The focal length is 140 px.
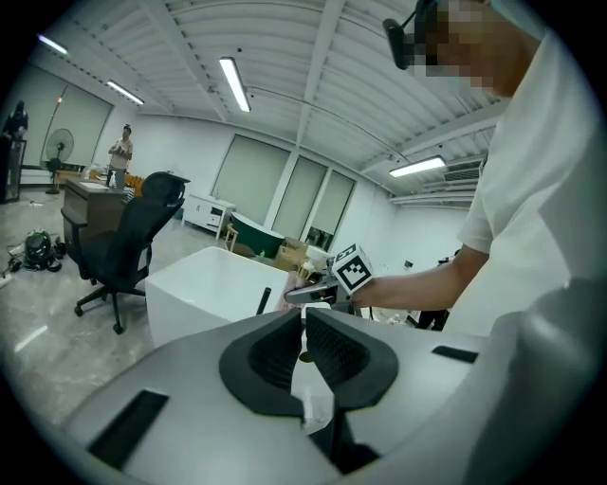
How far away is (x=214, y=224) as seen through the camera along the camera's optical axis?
9.171 feet

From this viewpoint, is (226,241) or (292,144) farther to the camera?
(292,144)

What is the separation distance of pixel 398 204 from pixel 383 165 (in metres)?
1.52

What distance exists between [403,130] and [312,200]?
2.44 m

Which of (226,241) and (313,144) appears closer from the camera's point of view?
(226,241)

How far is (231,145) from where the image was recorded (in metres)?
3.00

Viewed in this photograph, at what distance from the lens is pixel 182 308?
0.50 meters

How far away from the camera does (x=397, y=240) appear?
342.7 cm

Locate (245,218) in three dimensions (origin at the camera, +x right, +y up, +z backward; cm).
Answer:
(-131.9, 51.9, -310.3)

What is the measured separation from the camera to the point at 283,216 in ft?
11.62

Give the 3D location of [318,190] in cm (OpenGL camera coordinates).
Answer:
(38.2, 128.1, -351.1)

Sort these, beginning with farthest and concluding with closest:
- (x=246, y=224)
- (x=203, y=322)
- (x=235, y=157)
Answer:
(x=235, y=157), (x=246, y=224), (x=203, y=322)

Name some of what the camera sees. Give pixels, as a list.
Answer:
- black office chair [128, 241]

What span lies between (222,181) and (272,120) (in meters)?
1.86

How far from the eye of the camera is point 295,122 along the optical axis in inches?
94.93

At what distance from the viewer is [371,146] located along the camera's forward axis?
2.33 meters

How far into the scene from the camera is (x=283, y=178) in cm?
330.5

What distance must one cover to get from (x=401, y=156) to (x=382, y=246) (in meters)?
2.60
